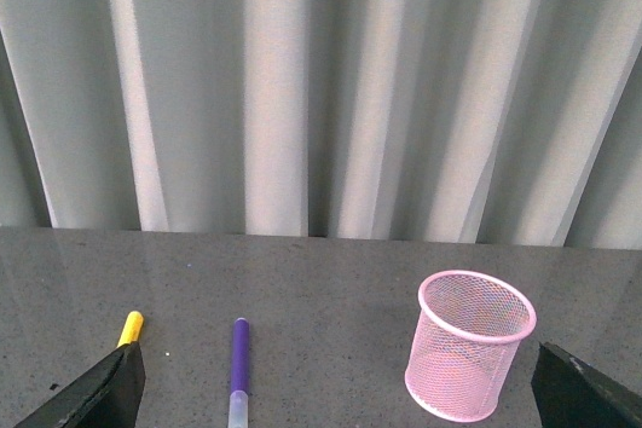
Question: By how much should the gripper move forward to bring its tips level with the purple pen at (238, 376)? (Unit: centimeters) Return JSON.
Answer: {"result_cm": 24.0}

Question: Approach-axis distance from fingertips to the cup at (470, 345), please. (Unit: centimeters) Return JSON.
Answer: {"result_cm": 19.5}

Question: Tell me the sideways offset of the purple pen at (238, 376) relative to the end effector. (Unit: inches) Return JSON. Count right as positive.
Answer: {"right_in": -2.1}

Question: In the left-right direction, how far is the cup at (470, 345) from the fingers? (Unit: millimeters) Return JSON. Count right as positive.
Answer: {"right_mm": 124}

